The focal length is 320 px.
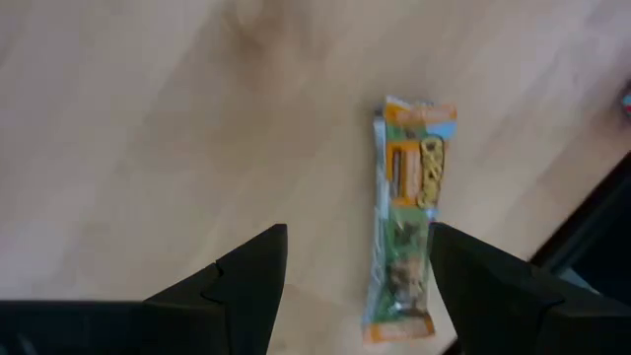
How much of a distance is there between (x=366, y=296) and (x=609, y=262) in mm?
174

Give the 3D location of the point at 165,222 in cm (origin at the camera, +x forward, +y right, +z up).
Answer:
(14.1, -6.8, -1.8)

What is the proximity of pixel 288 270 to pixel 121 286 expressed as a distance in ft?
0.253

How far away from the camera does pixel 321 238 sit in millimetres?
165

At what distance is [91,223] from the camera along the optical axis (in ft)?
0.434

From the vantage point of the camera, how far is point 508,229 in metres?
0.200

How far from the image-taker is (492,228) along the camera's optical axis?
0.196 meters

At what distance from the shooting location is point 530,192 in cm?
19.5

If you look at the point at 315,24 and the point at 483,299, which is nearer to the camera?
the point at 483,299

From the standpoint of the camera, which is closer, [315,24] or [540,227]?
[315,24]

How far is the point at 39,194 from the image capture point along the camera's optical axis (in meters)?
0.124

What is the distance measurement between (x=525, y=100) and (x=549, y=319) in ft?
0.506

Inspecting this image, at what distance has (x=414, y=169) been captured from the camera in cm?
14.2

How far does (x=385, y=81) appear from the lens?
5.80 inches

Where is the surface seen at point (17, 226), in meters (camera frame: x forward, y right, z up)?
(0.125, -0.119, -0.018)

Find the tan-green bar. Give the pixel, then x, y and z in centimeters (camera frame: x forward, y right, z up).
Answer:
[404,232], at (15.2, 4.1, -2.4)

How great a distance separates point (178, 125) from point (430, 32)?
11.9 cm

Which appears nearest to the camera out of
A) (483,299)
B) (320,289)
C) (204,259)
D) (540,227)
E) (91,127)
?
(483,299)
